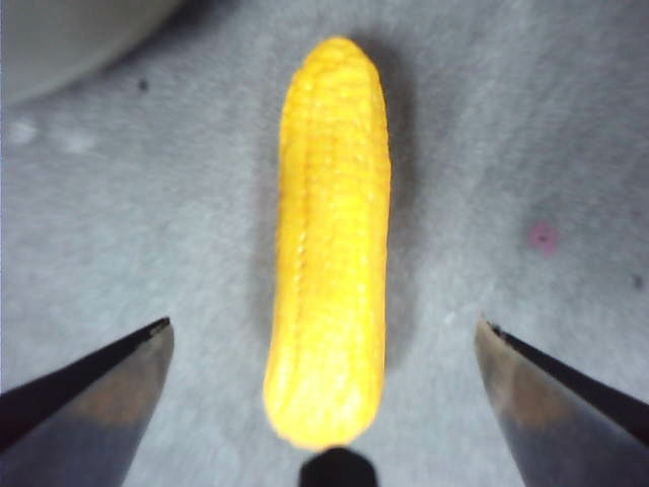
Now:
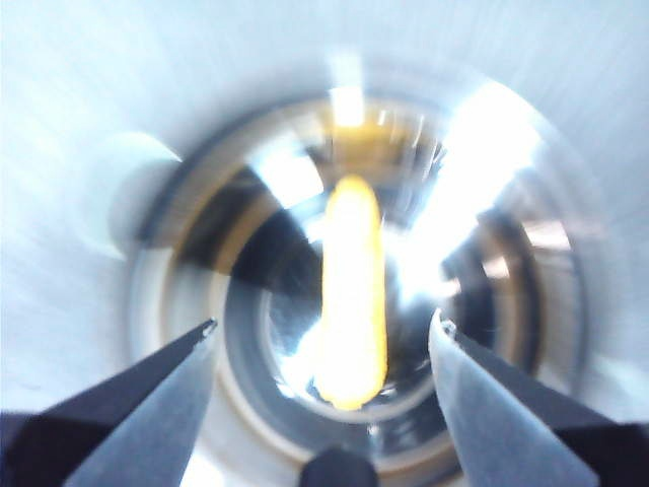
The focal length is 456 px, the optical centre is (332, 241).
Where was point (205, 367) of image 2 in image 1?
on the gripper
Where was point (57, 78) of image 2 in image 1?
out of view
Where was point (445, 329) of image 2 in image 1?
on the gripper
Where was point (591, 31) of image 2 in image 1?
out of view
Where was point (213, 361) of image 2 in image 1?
on the gripper
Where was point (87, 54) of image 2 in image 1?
out of view
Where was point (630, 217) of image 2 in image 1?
out of view
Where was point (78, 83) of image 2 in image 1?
out of view
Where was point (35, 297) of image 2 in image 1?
out of view
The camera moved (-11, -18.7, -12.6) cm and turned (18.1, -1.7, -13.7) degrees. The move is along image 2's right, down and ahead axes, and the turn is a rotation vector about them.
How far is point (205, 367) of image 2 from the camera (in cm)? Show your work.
Match in image 1: it moves with the camera, so can't triangulate
Depth by eye ≈ 10.0 cm
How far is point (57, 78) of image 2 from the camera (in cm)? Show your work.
Match in image 1: out of view, so can't triangulate
Depth by eye ≈ 40.1 cm
